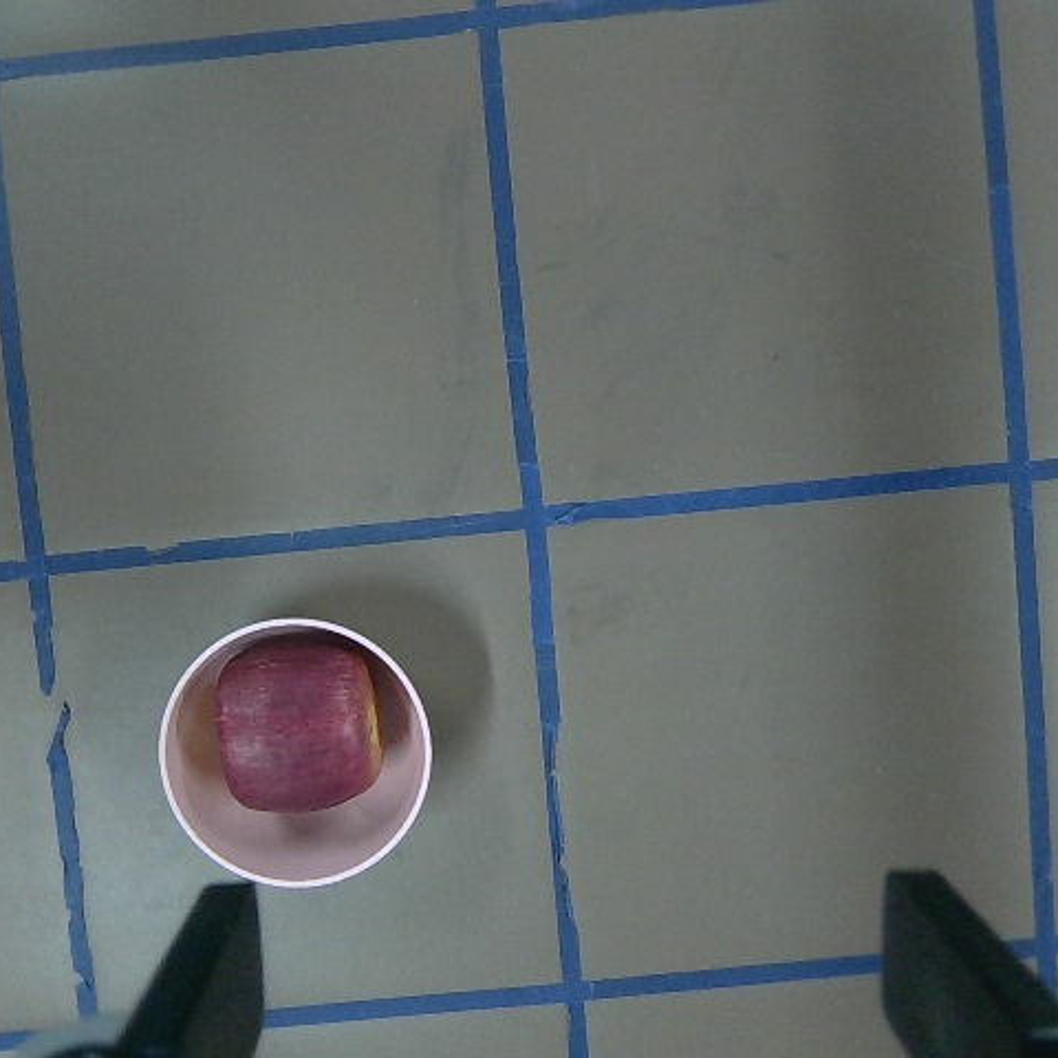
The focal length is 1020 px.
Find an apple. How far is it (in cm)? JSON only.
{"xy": [296, 704], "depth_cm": 44.9}
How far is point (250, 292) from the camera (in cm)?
48.9
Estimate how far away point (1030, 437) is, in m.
0.49
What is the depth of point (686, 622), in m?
0.50
